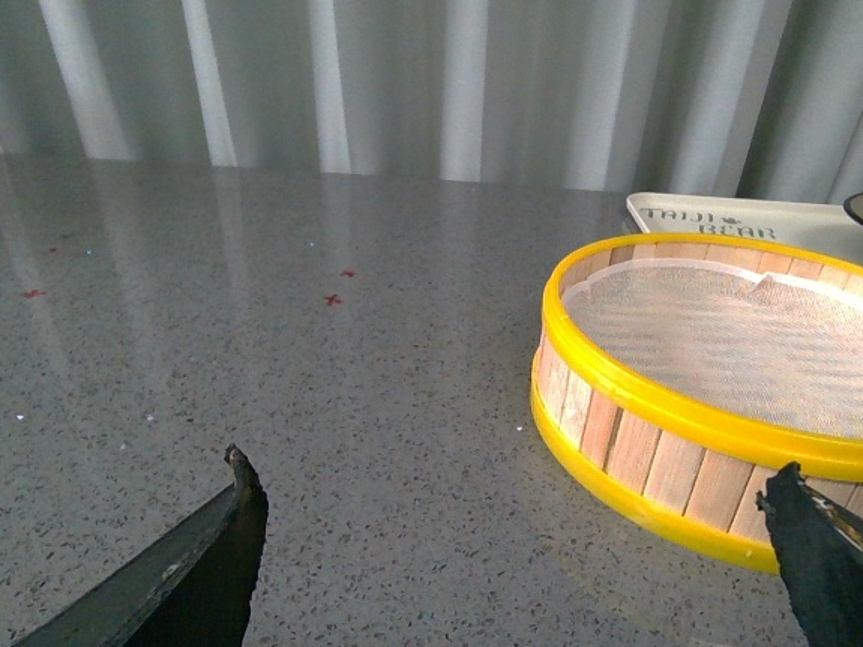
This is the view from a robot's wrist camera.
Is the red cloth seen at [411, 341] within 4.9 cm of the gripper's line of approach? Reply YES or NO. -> not in frame
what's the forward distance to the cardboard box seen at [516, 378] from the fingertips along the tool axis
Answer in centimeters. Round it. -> not in view
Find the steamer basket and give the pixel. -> [700, 427]
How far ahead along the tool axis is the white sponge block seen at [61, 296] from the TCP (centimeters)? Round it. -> not in view
